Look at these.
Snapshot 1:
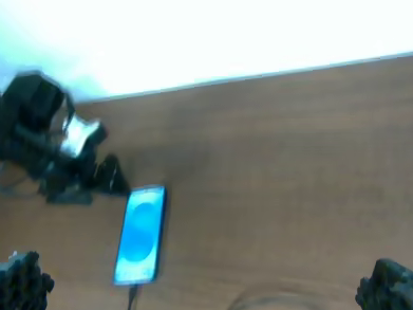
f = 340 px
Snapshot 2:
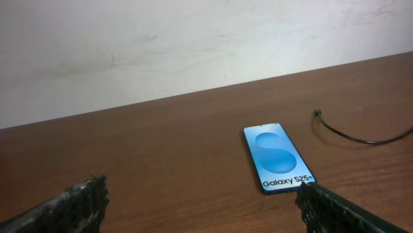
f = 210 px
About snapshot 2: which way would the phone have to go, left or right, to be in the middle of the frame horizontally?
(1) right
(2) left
(2)
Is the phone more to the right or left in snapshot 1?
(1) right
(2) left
(2)
